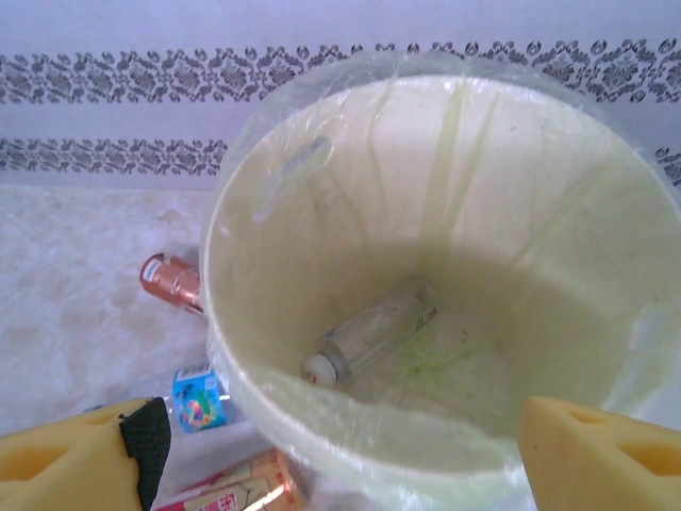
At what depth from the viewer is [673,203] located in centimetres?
21.8

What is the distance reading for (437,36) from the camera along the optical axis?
0.418m

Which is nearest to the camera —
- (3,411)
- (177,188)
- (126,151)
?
(3,411)

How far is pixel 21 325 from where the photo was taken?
58.1 cm

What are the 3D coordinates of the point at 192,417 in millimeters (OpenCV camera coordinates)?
(-154, 163, 430)

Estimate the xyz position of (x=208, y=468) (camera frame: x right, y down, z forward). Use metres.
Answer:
(-0.145, 0.229, 0.455)

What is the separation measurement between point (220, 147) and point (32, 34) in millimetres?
241

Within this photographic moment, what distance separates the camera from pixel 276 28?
435mm

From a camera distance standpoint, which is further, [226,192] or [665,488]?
[226,192]

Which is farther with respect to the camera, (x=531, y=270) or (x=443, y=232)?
(x=443, y=232)

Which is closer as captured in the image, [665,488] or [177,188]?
[665,488]

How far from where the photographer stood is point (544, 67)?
0.431m

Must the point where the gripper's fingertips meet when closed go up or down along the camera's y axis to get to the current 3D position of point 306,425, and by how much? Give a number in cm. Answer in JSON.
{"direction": "down", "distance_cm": 3.7}

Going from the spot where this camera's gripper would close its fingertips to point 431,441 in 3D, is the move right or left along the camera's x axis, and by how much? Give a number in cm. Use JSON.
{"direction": "right", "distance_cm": 3.7}

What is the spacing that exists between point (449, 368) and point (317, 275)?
0.194m

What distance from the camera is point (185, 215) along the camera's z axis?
655mm

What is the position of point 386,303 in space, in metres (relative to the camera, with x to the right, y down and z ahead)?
(0.051, 0.048, 0.463)

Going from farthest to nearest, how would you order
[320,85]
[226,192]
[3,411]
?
[3,411], [320,85], [226,192]

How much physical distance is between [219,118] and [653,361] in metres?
0.523

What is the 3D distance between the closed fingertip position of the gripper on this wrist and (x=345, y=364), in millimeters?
323

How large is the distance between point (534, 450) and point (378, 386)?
38.9cm

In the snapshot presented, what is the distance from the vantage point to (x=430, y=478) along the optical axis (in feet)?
0.540

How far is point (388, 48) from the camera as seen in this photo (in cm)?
43.7

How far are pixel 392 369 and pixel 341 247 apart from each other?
15.8 cm

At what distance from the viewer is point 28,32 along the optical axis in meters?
0.481

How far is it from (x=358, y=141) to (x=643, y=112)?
1.133ft

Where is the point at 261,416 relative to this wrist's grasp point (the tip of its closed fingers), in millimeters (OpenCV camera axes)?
(-38, 38, 101)
